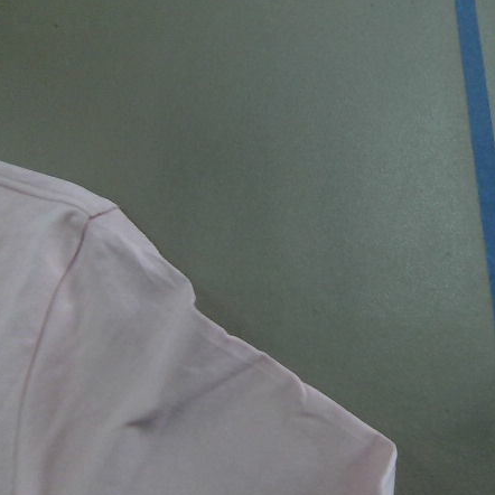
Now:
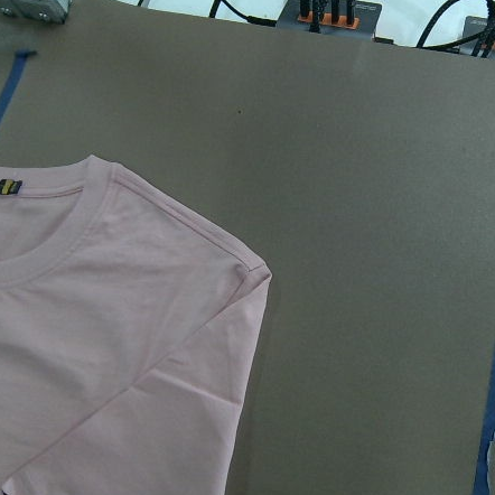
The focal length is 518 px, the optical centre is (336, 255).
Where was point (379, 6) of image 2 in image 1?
out of view
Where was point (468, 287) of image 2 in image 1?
[424, 170]
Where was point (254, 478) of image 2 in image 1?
out of view
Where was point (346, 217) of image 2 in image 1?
[229, 121]
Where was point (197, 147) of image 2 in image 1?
[0, 81]
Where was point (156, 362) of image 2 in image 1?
out of view
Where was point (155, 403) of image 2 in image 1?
out of view
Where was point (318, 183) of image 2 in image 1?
[180, 87]
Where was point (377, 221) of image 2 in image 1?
[275, 115]
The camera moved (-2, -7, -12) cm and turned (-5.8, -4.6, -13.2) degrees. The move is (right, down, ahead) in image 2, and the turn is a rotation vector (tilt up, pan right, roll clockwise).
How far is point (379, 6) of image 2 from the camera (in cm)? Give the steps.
Same point in image 1: out of view, so can't triangulate
Estimated depth ~ 50.3 cm
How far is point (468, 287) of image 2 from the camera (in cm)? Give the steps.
Same point in image 1: (424, 170)
Lens distortion: small
Without the rotation = (424, 170) rotated by (5.8, 4.6, 13.2) degrees = (493, 142)
Shift in y = 142 - 287 = -145 px
Pixels from centre = 142 - 255 = -113 px
Depth = (focal length * move down - pixels from centre * move ahead) / shift = (518 * (-7) - (-113) * (-12)) / (-145) = (-3626 - 1356) / (-145) = -4982 / (-145) = 34.4 cm
